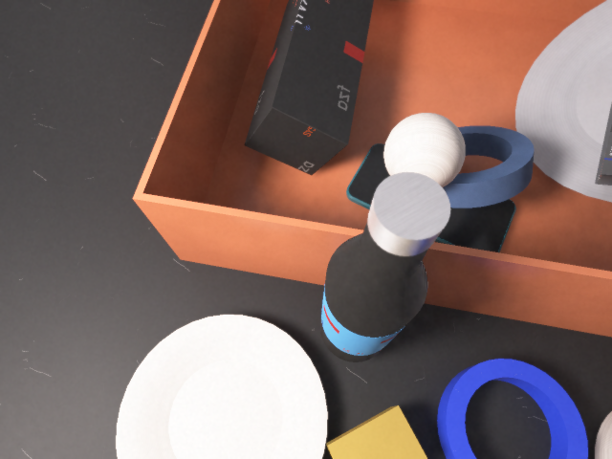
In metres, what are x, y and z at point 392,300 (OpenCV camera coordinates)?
(0.044, 0.037, 0.216)

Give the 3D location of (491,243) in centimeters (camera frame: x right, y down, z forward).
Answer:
(17.5, 1.3, 39.5)

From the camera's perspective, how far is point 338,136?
0.375m

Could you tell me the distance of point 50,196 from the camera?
0.431 metres

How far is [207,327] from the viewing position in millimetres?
358

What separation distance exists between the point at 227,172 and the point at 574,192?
1.165ft

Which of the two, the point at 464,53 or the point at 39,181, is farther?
the point at 464,53

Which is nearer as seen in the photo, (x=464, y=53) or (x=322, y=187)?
(x=322, y=187)

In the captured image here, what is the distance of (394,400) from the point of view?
1.143 ft

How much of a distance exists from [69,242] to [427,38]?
18.39 inches

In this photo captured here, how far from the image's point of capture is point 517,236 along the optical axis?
1.333 ft

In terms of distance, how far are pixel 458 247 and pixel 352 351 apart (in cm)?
10.9

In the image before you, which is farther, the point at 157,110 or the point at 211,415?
the point at 157,110

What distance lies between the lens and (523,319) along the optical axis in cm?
37.2

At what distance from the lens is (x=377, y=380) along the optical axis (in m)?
0.355

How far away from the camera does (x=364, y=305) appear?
22.3cm

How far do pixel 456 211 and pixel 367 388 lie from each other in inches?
7.35
